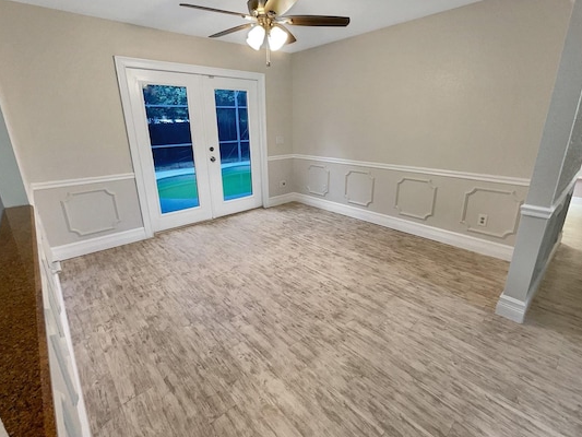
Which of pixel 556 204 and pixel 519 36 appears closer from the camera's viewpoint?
pixel 556 204

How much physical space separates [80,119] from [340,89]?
9.98 feet

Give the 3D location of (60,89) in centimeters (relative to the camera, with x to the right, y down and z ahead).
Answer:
(-217, -123, 278)

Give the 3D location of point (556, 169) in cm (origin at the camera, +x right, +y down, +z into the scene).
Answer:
(168, -31, 187)

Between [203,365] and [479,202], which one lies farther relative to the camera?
[479,202]

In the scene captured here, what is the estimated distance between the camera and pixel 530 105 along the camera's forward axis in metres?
2.55

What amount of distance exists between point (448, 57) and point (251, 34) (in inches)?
78.9

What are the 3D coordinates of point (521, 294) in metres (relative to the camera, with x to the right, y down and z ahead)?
(1.65, 0.54, 2.14)

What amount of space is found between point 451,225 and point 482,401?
2.09 metres

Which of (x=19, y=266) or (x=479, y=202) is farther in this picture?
(x=479, y=202)

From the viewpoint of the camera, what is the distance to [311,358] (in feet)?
6.22

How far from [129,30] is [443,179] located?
3698mm

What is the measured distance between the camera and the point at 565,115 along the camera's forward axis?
176 cm

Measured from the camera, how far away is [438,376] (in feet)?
5.77

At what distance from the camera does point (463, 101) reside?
292 cm

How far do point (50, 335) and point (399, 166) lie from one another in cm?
352

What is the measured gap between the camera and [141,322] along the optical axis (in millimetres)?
2215

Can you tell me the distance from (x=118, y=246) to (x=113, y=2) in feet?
7.88

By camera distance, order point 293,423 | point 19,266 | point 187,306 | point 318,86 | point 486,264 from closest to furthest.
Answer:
point 19,266, point 293,423, point 187,306, point 486,264, point 318,86

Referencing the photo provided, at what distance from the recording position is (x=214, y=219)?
4.31 metres

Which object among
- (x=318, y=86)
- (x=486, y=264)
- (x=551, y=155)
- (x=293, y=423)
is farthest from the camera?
(x=318, y=86)

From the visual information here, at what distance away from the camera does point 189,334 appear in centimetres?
210

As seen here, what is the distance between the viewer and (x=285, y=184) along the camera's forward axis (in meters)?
5.05
